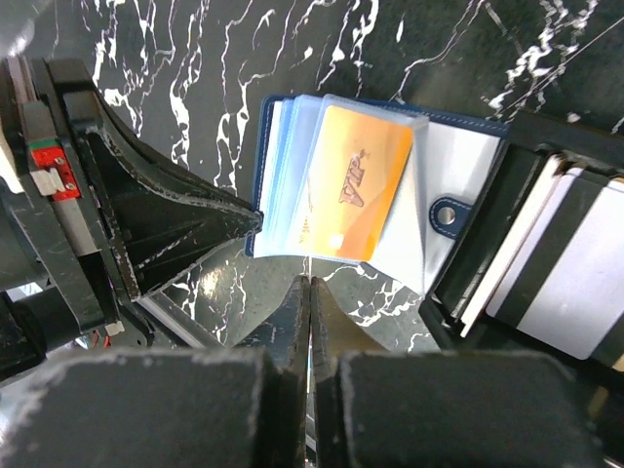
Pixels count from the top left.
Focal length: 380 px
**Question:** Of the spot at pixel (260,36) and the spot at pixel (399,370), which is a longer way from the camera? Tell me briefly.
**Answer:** I think the spot at pixel (260,36).

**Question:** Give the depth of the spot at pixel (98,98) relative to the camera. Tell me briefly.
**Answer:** 14.2 cm from the camera.

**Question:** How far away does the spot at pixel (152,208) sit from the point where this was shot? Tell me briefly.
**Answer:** 16.8 cm or so.

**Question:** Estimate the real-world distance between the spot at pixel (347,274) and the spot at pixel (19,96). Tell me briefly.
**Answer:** Around 20.5 cm, point to point.

